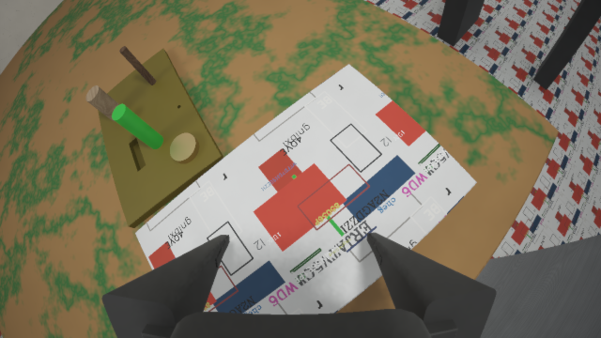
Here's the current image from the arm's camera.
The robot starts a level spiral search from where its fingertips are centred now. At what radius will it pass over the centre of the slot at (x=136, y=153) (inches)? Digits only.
8.2
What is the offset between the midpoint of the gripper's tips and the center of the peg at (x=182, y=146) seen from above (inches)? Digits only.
5.9
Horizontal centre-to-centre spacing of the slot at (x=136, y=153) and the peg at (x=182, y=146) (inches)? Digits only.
2.6
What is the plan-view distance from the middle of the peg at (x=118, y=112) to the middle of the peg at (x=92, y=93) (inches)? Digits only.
3.6
